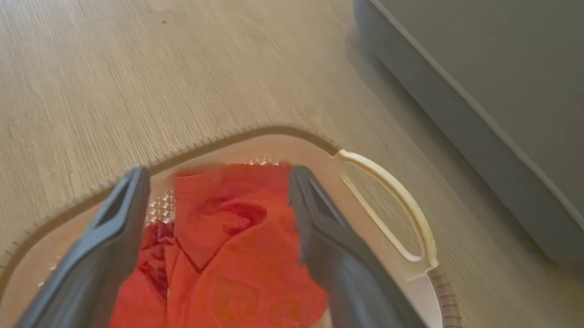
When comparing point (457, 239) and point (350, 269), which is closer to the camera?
point (350, 269)

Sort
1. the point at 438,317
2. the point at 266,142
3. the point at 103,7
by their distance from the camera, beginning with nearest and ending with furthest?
the point at 438,317 → the point at 266,142 → the point at 103,7

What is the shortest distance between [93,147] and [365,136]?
0.396 metres

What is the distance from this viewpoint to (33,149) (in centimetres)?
38.3

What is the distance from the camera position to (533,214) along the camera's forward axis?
49.1 centimetres

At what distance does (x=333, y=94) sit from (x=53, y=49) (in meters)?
0.446

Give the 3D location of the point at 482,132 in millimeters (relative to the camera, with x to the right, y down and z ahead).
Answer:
(240, -42, 490)

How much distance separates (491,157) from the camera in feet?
1.646

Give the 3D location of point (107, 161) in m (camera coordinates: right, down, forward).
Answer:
(-0.231, -0.002, 0.408)

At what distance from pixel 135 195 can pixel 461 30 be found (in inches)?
18.80

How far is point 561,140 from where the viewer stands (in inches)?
16.54

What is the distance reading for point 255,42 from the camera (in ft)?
1.965

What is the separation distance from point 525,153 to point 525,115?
4.6cm

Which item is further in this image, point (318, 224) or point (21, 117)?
point (21, 117)

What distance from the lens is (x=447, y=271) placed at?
1.627 ft

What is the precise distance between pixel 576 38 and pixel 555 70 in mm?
35

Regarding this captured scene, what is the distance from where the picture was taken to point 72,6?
1.663 ft

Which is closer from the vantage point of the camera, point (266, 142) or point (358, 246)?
point (358, 246)

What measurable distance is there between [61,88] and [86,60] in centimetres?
6.1

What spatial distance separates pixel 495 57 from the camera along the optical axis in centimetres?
43.9

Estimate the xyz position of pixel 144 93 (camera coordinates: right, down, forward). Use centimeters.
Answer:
(-21.3, -10.2, 47.3)

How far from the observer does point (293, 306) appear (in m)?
0.309

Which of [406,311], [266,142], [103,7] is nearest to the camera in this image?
[406,311]
